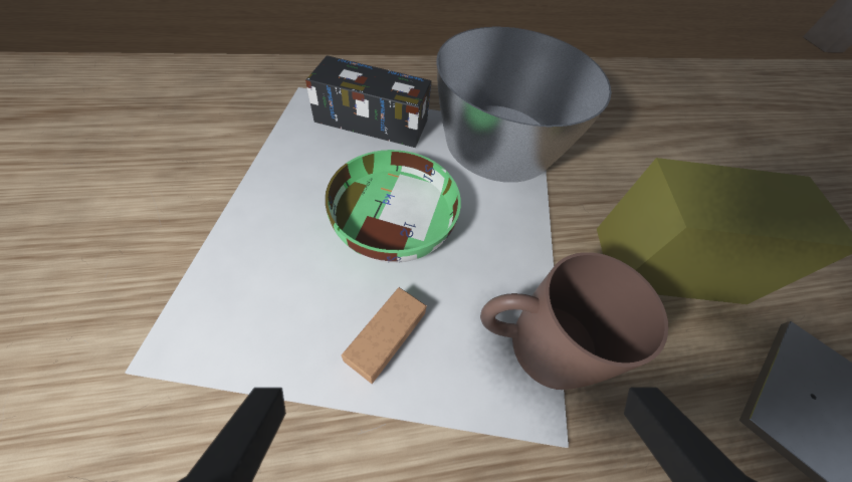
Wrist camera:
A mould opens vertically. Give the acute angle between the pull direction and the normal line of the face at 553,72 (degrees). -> 77°.
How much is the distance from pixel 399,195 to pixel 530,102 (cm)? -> 20.7 centimeters.
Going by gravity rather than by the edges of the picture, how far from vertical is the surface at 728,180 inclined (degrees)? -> 90°.
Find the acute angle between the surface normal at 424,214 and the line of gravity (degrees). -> 0°.
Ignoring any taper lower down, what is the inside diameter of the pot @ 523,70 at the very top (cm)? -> 15.9 centimeters.
